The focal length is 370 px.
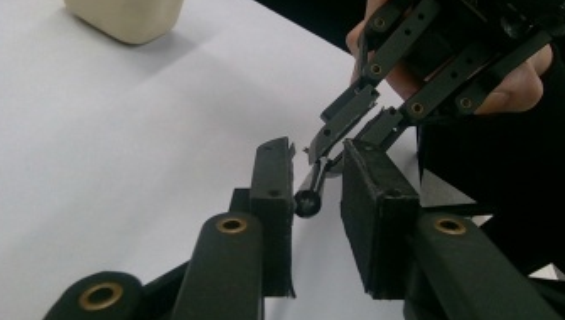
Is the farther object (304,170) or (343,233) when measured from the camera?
(304,170)

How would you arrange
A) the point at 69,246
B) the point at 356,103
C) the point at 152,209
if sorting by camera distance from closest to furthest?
1. the point at 356,103
2. the point at 69,246
3. the point at 152,209

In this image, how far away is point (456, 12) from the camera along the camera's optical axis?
0.537 ft

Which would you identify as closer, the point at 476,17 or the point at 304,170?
the point at 476,17

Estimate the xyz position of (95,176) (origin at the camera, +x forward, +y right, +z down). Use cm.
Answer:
(21.3, -11.0, 0.9)

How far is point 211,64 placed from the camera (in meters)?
0.353

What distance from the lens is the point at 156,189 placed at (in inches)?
8.86

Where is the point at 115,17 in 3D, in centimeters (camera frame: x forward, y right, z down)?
(29.5, -13.5, -11.5)

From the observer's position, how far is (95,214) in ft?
0.643

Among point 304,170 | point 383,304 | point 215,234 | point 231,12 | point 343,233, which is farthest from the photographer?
point 231,12

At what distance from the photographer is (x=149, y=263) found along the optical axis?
7.48 inches

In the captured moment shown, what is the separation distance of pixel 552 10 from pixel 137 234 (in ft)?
0.718

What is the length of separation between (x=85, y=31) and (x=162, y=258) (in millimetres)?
217

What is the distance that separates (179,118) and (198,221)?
9.4cm

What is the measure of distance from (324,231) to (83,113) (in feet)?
0.600

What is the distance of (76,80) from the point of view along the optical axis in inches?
10.26

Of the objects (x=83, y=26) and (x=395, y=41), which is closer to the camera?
(x=395, y=41)

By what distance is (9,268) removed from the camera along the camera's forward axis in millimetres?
160

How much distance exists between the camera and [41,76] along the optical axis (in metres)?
0.248

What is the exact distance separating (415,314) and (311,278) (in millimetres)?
162

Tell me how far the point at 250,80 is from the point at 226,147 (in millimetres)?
110

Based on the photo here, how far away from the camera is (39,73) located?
9.83 inches

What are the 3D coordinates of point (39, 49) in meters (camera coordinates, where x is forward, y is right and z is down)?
(0.265, -0.177, -0.081)
